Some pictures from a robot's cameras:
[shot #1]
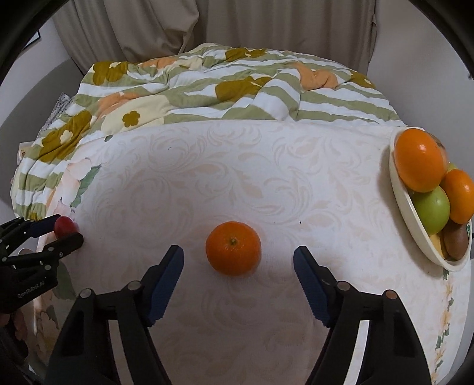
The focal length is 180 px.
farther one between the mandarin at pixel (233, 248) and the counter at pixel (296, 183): The counter
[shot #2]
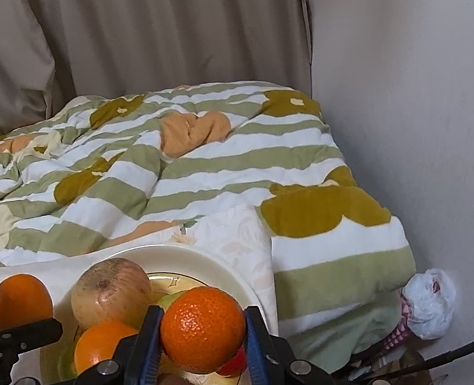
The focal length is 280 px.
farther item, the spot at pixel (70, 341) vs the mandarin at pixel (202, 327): The spot at pixel (70, 341)
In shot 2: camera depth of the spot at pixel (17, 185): 73.5 centimetres
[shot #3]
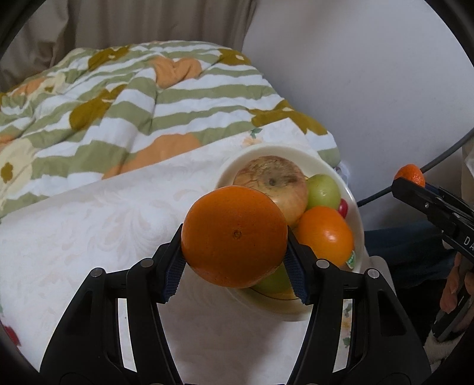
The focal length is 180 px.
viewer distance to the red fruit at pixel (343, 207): 20.0 centimetres
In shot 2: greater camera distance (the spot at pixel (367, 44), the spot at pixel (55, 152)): The spot at pixel (55, 152)
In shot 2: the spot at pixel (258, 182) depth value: 61.4 centimetres
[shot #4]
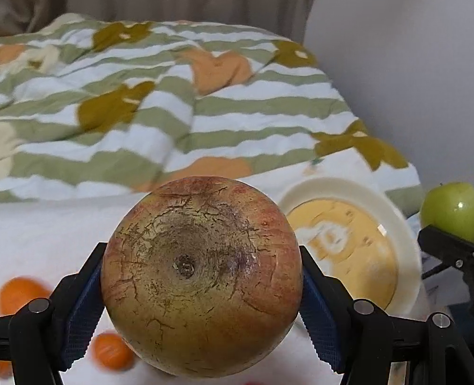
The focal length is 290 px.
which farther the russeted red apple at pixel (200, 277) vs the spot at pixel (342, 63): The spot at pixel (342, 63)
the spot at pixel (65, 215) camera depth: 28.4 centimetres
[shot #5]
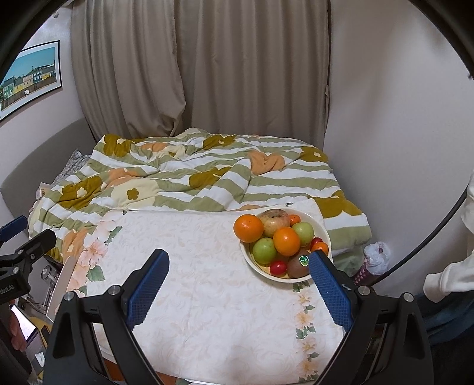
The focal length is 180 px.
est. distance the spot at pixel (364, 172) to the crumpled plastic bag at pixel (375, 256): 45.9 centimetres
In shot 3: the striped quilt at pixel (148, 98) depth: 46.3 centimetres
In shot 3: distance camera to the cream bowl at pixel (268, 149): 21.3 centimetres
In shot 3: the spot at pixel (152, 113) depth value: 47.8 centimetres
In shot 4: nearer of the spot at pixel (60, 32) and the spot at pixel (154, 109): The spot at pixel (154, 109)
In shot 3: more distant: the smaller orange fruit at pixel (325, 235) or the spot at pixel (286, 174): The spot at pixel (286, 174)
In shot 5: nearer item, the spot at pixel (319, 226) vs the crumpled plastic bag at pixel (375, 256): The spot at pixel (319, 226)
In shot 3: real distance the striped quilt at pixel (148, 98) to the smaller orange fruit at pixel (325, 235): 55.8 centimetres
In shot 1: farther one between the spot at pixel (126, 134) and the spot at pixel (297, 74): The spot at pixel (297, 74)
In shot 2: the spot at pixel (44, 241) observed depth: 46.9 centimetres
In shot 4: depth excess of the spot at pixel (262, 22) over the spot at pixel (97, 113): 68.1 centimetres
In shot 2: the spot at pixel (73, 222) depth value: 49.0 centimetres
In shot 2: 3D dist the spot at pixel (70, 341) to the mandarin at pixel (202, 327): 19.0 centimetres
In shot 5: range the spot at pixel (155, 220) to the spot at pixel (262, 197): 48.9 centimetres
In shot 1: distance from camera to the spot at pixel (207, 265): 13.2 centimetres
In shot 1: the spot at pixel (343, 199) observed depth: 14.9 centimetres
